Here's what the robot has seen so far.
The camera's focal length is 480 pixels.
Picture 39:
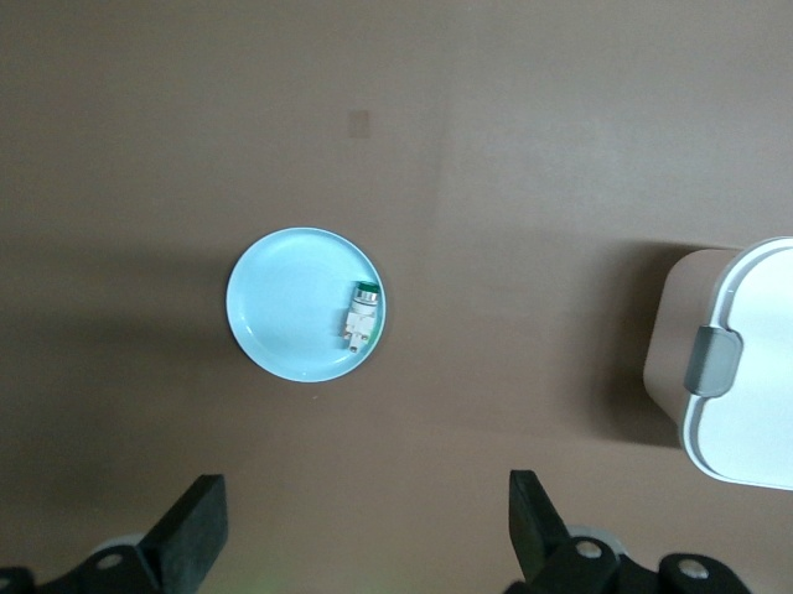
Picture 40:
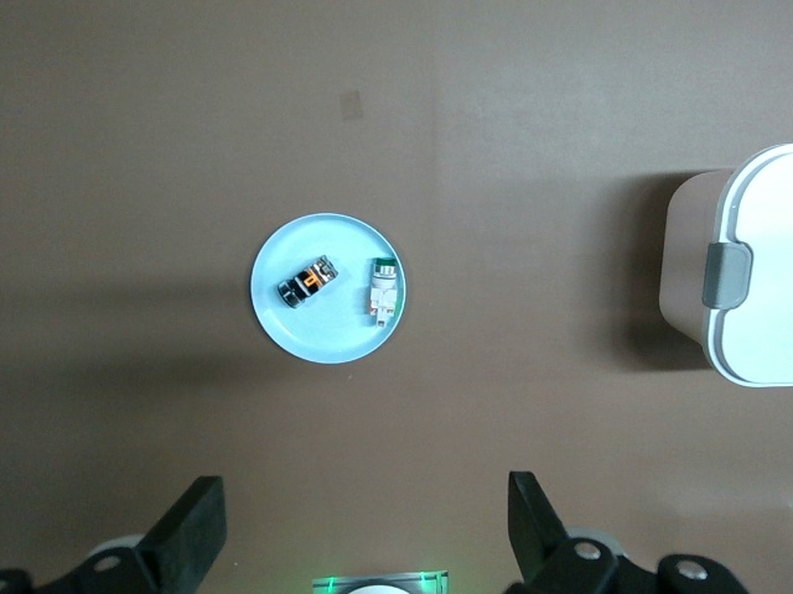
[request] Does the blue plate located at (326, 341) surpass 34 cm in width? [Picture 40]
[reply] No.
